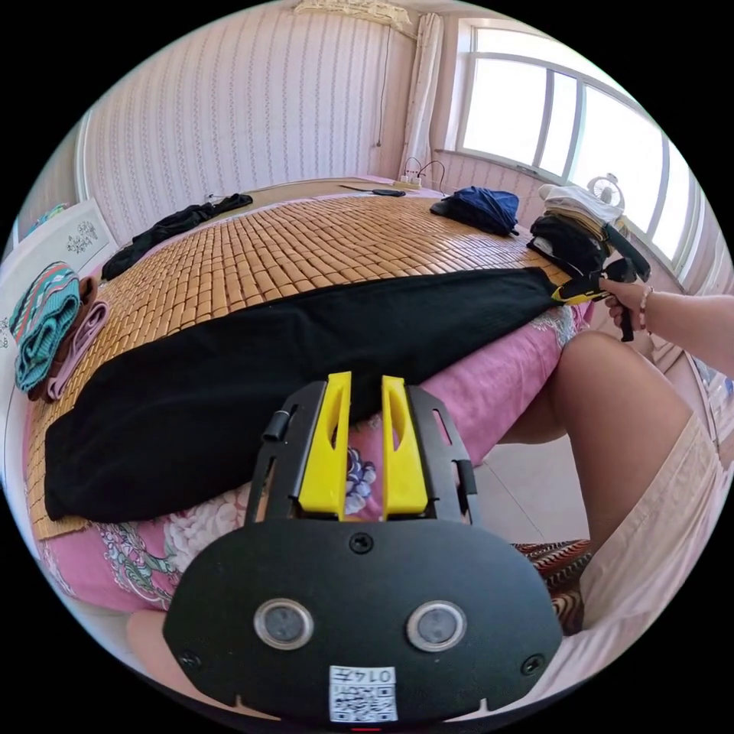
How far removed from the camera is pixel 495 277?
35.2cm

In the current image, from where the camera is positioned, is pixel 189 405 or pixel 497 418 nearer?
pixel 189 405

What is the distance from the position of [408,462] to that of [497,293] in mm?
358

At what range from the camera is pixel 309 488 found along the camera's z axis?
0.210 ft

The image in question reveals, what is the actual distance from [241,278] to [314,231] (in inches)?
10.50

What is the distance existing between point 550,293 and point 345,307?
46.2cm

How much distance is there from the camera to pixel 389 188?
1.044 meters

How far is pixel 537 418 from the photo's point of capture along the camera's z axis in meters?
0.369

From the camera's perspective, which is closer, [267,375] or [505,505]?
[267,375]

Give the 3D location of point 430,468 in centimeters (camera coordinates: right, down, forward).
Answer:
(2.2, 3.4, 7.1)

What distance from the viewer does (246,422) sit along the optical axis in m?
0.160

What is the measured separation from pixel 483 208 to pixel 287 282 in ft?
2.477

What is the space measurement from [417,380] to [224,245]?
591mm

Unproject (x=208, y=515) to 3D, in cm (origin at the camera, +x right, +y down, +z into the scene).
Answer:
(-13.1, 11.4, 12.1)

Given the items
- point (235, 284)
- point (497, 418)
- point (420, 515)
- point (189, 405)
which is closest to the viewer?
point (420, 515)

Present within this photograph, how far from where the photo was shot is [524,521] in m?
0.603

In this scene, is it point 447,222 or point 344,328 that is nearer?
point 344,328

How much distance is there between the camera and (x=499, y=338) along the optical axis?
0.262m

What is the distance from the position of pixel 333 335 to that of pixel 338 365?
0.141ft

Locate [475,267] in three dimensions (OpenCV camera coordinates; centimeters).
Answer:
(22.1, -22.6, 39.2)

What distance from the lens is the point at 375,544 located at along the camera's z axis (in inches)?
1.78

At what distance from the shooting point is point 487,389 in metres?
0.218

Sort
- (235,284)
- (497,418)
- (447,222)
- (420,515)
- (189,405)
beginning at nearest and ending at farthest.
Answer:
(420,515), (189,405), (497,418), (235,284), (447,222)
